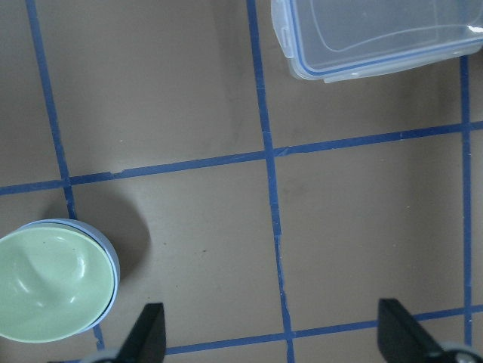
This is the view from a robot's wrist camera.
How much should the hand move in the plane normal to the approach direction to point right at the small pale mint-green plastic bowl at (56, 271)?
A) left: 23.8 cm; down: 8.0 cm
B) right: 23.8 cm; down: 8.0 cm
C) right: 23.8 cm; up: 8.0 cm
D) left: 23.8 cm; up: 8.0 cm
A
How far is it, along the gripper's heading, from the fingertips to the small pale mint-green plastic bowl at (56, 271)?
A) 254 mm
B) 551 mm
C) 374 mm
A
